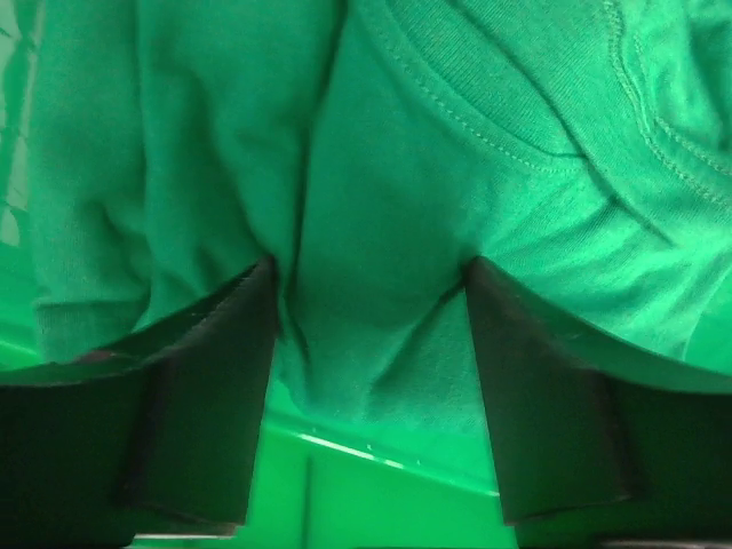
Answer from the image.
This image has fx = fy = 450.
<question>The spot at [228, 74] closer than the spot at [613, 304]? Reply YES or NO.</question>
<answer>YES</answer>
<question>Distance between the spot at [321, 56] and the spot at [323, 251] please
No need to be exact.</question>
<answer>Around 6 centimeters</answer>
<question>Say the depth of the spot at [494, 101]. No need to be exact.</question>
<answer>Around 13 centimeters</answer>
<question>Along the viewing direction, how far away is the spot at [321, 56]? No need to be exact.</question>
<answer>Around 14 centimeters</answer>
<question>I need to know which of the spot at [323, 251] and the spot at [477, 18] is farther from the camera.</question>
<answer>The spot at [323, 251]</answer>
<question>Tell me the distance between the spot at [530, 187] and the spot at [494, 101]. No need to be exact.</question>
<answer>Around 3 centimeters</answer>
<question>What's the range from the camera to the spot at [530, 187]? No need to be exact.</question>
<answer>Around 14 centimeters</answer>
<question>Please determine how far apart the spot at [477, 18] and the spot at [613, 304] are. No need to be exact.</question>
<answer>Around 12 centimeters</answer>
